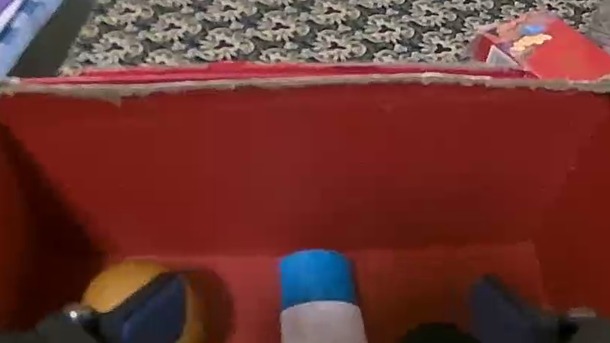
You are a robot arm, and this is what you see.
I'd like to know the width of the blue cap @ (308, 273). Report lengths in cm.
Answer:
3.6 cm
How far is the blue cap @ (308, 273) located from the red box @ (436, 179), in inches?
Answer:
3.1 in
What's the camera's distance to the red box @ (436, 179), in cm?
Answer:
27.8 cm
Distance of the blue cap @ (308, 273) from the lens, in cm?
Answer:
28.1 cm
